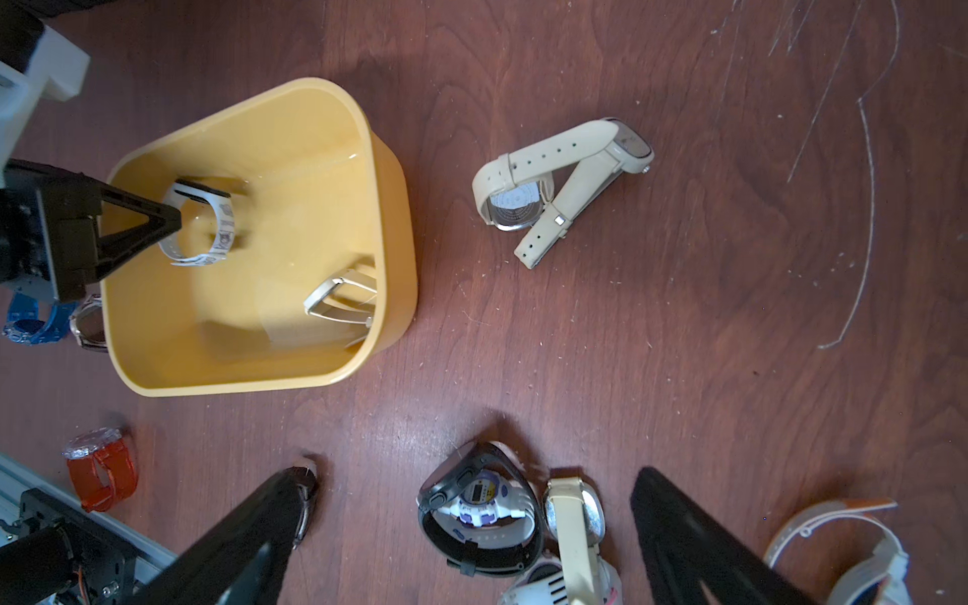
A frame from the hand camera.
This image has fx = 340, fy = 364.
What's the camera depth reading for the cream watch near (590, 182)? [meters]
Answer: about 0.181 m
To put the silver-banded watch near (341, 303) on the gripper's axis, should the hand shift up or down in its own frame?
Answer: down
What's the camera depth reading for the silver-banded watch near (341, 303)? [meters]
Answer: about 0.256 m
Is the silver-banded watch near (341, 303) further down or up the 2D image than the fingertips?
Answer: up
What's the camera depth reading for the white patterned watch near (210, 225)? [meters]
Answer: about 0.287 m
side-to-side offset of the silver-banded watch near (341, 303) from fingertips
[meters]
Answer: left by 0.099 m
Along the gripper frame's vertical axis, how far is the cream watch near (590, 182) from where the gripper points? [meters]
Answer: up by 0.059 m
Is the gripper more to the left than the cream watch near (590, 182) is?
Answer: yes
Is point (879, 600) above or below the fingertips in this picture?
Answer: below
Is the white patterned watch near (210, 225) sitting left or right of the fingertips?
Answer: left
